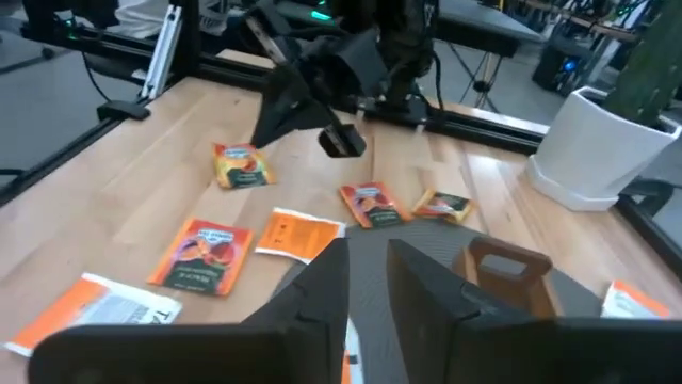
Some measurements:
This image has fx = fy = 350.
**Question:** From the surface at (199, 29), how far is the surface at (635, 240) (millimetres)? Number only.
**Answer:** 718

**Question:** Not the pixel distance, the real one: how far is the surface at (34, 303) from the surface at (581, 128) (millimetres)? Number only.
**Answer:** 601

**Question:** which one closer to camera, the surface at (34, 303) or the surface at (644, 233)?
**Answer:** surface at (34, 303)

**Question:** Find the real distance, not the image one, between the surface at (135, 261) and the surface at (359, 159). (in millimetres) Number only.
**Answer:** 304

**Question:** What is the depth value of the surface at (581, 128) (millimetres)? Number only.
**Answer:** 456

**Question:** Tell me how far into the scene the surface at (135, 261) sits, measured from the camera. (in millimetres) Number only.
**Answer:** 283

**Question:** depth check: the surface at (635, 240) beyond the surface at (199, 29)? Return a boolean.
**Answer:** False

